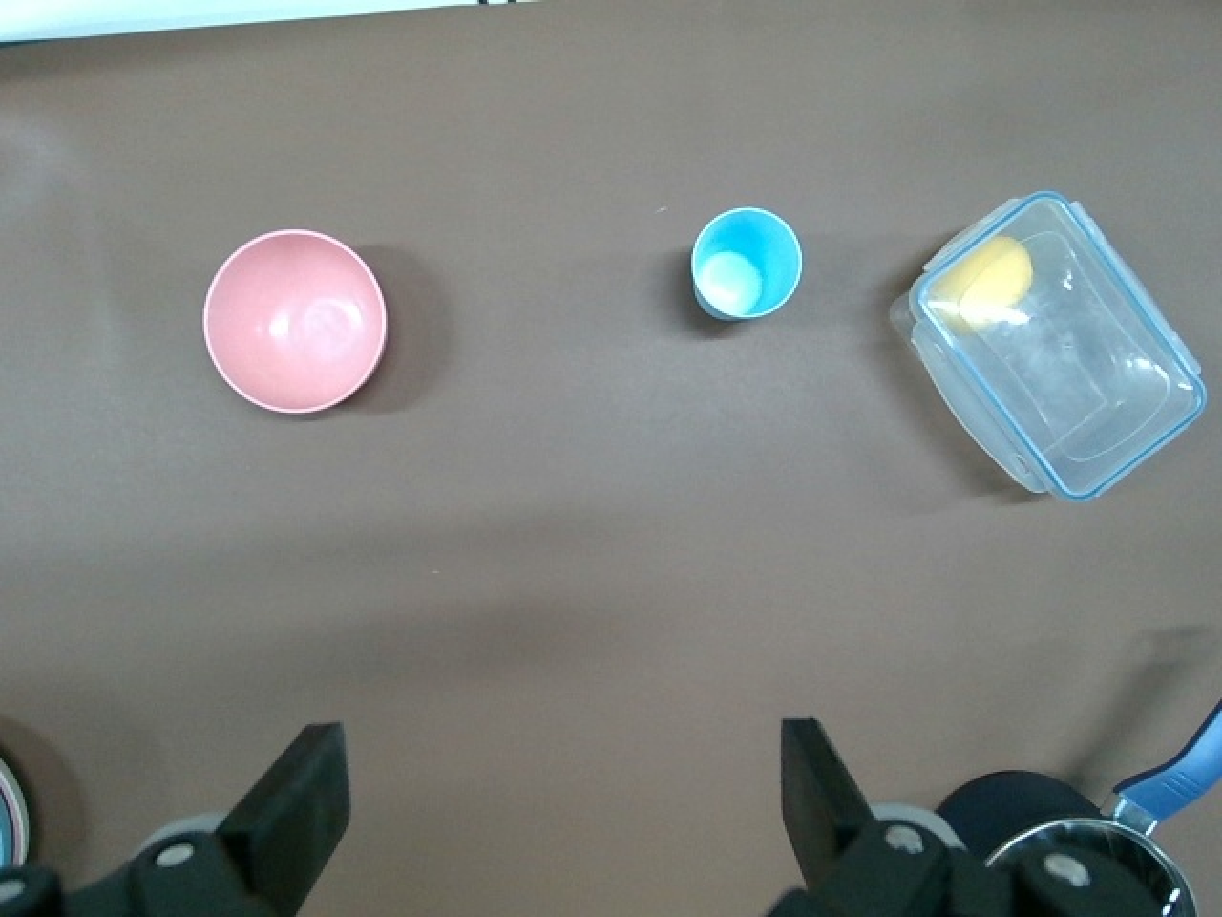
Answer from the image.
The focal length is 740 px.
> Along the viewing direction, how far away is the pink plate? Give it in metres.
0.586 meters
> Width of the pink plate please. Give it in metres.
0.136 meters
